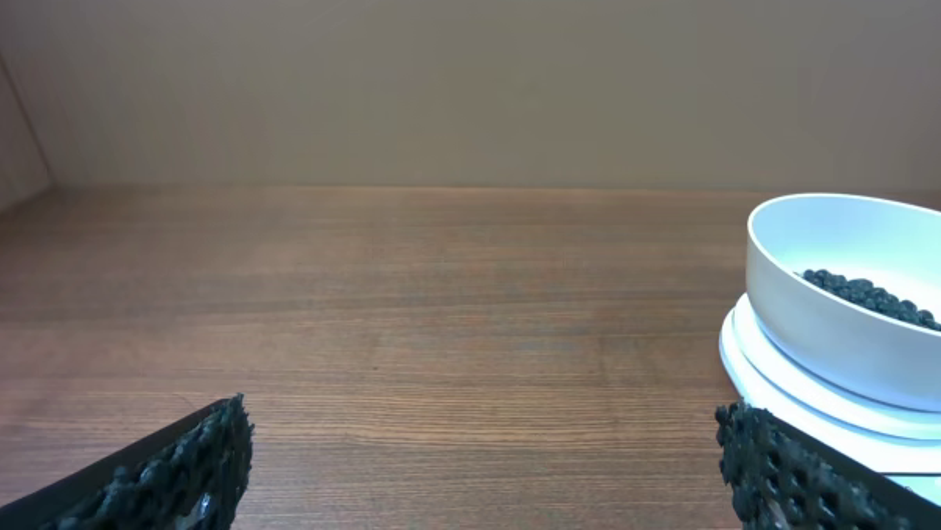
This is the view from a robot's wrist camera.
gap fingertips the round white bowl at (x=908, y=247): 38 cm
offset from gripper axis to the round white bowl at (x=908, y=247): 28 cm to the right and 8 cm down
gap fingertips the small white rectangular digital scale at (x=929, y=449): 29 cm
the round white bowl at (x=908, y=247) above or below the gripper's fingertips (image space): above
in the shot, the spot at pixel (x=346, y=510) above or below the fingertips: below
